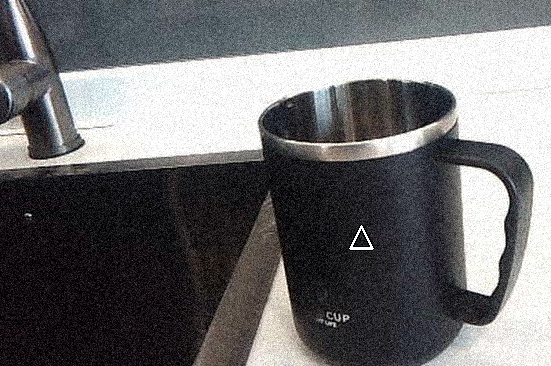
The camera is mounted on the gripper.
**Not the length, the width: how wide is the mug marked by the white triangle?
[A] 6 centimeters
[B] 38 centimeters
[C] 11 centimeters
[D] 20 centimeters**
[C] 11 centimeters

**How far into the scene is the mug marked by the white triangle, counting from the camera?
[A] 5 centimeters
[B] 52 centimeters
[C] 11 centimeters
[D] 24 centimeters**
[D] 24 centimeters

